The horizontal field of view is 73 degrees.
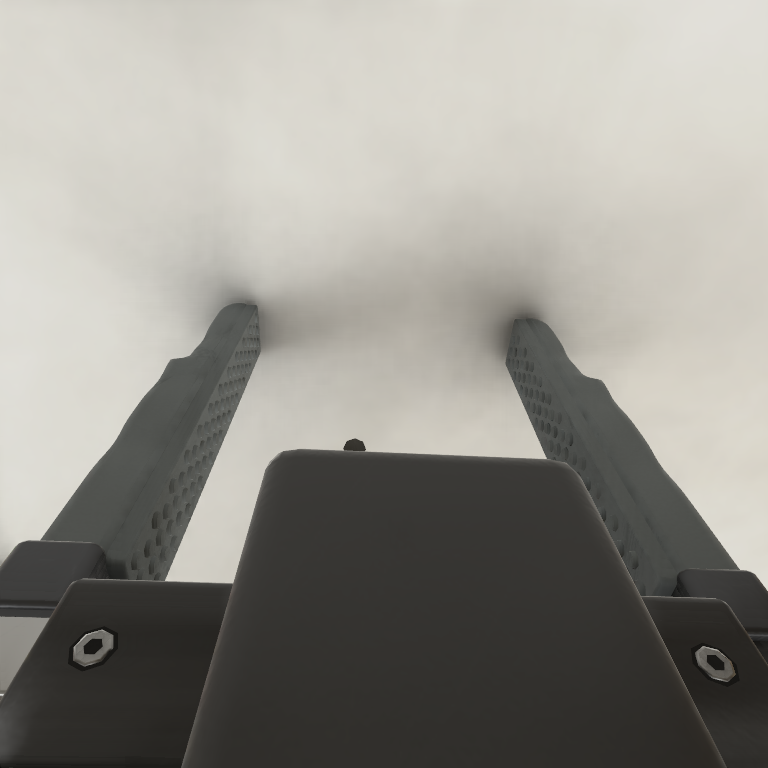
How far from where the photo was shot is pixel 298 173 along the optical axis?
143 mm

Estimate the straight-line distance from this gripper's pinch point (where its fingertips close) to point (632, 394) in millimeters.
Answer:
90

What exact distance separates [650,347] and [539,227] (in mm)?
59

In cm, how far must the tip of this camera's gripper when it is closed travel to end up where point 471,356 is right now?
3.0

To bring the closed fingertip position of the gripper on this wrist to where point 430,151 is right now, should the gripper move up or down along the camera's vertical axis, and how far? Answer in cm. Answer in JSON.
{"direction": "up", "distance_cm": 4.8}

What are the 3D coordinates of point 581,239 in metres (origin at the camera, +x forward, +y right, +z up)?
(0.154, 0.059, 0.043)

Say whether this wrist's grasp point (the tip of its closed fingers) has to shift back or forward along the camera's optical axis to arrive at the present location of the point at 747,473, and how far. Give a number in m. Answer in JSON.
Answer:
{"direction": "forward", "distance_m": 0.034}

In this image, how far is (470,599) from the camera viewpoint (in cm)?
3.7

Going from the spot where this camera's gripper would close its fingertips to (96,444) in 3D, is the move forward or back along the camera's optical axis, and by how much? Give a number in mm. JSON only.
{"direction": "forward", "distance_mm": 20}

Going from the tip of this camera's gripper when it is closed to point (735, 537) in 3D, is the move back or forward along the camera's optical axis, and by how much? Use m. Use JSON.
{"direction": "forward", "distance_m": 0.051}

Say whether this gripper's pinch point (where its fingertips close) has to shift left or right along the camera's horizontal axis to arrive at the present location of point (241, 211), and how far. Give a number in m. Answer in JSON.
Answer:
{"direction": "left", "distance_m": 0.041}

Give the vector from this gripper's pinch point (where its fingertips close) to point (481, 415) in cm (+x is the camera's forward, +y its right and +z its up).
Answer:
(1.7, 3.4, -2.7)

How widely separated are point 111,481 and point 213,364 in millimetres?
44

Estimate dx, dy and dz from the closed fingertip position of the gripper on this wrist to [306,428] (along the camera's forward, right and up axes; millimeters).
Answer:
(19, -29, -32)

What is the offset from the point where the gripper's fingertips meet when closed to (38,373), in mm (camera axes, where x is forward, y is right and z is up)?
(5, -116, -12)

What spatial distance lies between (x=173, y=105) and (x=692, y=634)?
0.15 metres

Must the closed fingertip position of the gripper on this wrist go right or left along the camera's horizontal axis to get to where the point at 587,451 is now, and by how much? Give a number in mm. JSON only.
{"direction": "right", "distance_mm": 42}

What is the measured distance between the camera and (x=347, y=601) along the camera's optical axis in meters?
0.04

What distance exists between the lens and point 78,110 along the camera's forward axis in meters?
0.14

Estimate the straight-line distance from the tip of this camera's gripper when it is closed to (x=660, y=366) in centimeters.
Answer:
9.5
